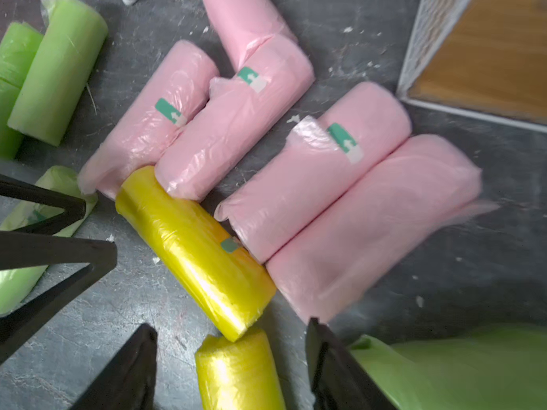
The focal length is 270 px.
The Euclidean distance from the yellow roll near 227,283 to the green roll near 77,28 measures 11 in.
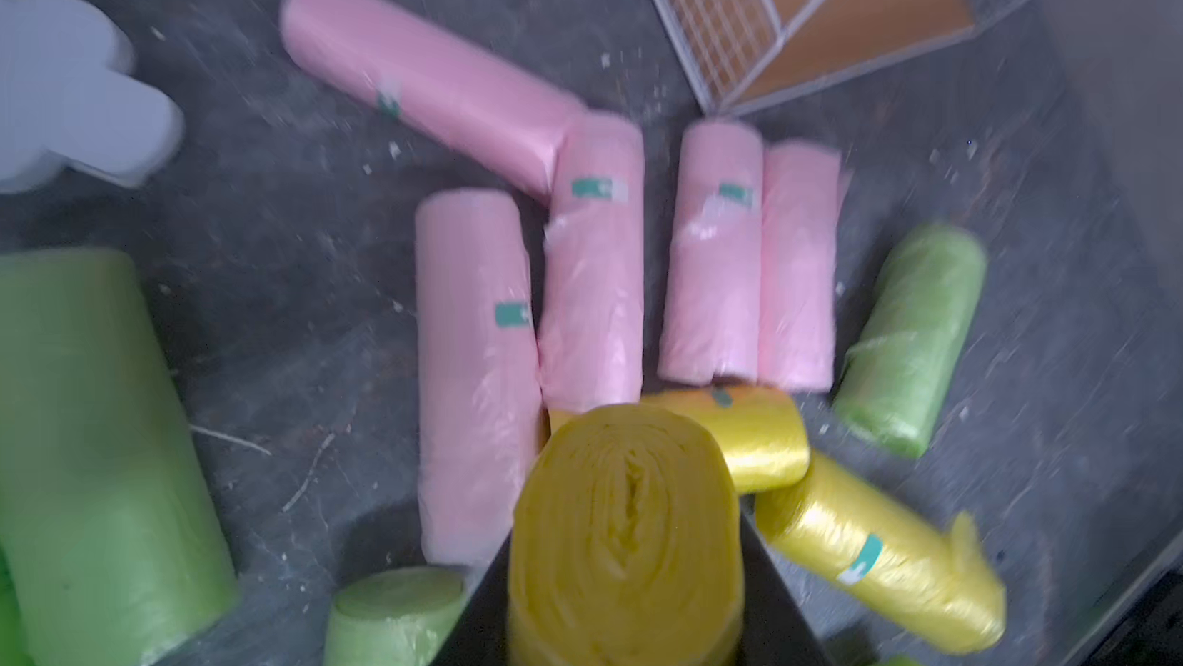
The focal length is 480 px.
The Euclidean distance from the pink roll near 358,41 to the yellow roll near 834,523 measures 12 in.
